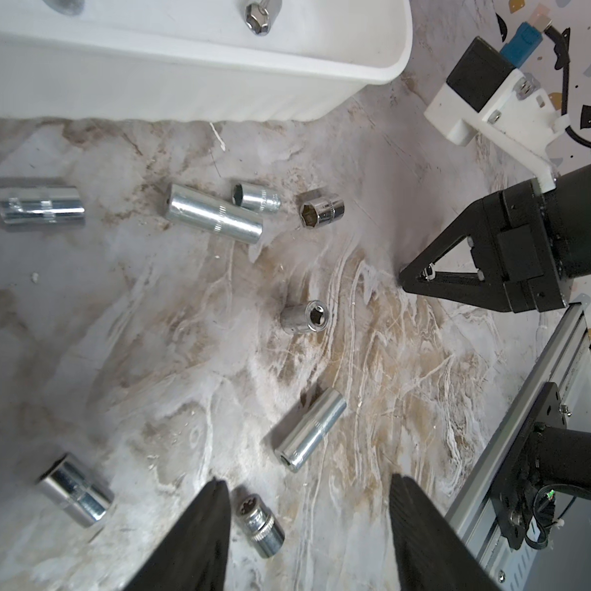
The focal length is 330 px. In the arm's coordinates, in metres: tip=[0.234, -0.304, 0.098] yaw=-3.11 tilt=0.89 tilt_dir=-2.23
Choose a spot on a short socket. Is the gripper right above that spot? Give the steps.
Short socket: pixel (266, 534)
Going straight down, the gripper lands at: (201, 443)
Gap right in the picture ~ 0.031 m
Gap up in the picture ~ -0.042 m
Picture right, in the arm's axes = (cos(yaw), sin(yaw)) = (cos(-3.11), sin(-3.11)) = (-1.000, -0.032)
Picture up, in the arm's axes = (-sin(yaw), cos(yaw)) = (0.032, -1.000)
Move = gap right * picture right + gap up * picture up = 0.031 * (-1.000, -0.032) + (-0.042) * (0.032, -1.000) = (-0.032, 0.041) m
New position = tip + move = (0.234, -0.304) + (-0.032, 0.041) = (0.202, -0.263) m
Distance to move = sqrt((-0.032)**2 + 0.041**2) = 0.052 m
Lined up (within 0.02 m)? 0.052 >= 0.02, so no
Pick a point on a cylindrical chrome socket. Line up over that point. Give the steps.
Cylindrical chrome socket: pixel (197, 210)
Going straight down, the gripper lands at: (201, 443)
Gap right in the picture ~ -0.015 m
Gap up in the picture ~ 0.103 m
Picture right, in the arm's axes = (cos(yaw), sin(yaw)) = (cos(-3.11), sin(-3.11)) = (-1.000, -0.032)
Picture up, in the arm's axes = (-sin(yaw), cos(yaw)) = (0.032, -1.000)
Move = gap right * picture right + gap up * picture up = -0.015 * (-1.000, -0.032) + 0.103 * (0.032, -1.000) = (0.018, -0.103) m
New position = tip + move = (0.234, -0.304) + (0.018, -0.103) = (0.252, -0.407) m
Distance to move = sqrt(0.018**2 + (-0.103)**2) = 0.105 m
Lined up already (within 0.02 m)? 0.105 >= 0.02, so no
